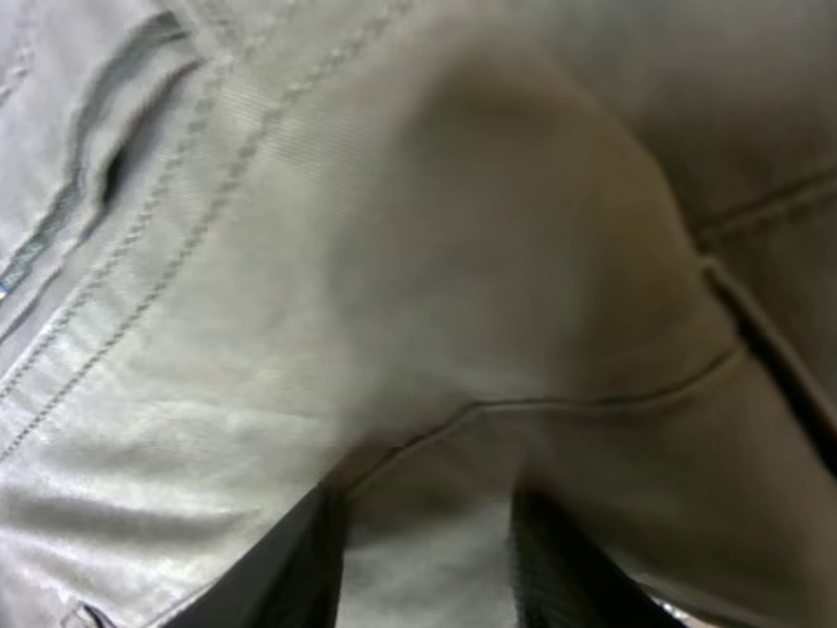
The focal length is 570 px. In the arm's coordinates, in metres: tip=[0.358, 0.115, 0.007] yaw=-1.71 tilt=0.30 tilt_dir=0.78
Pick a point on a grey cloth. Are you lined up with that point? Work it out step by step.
Grey cloth: at (379, 278)
Going straight down, the gripper lands at: (435, 493)
Offset right in the picture ≈ -0.010 m
Offset up in the picture ≈ 0.039 m
Picture right, in the arm's axes = (cos(yaw), sin(yaw)) = (cos(-1.71), sin(-1.71)) = (-0.139, -0.990)
Picture up, in the arm's axes = (-sin(yaw), cos(yaw)) = (0.990, -0.139)
Move = offset right · picture right + offset up · picture up = -0.010 · (-0.139, -0.990) + 0.039 · (0.990, -0.139) = (0.040, 0.004) m
Target = tip + move = (0.358, 0.115) + (0.040, 0.004) = (0.398, 0.119) m
Length of the move = √(0.040² + 0.004²) = 0.040 m
Lined up (within 0.02 m)? 0.040 ≥ 0.02, so no
